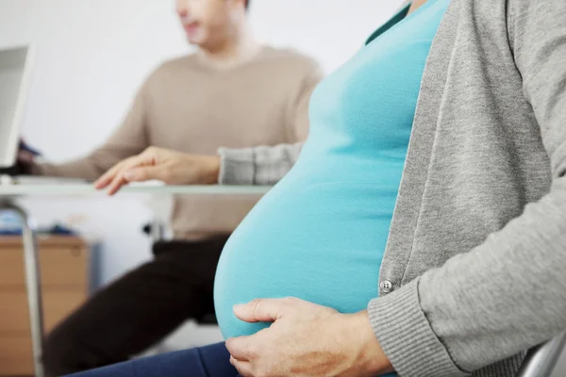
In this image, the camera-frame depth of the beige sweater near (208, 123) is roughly 209 centimeters.
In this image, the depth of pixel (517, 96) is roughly 82 centimeters.
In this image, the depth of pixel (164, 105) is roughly 203 centimeters.
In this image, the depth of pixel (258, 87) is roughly 213 centimeters.
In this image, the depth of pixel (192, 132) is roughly 204 centimeters.
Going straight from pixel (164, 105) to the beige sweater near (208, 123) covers 12 centimeters.
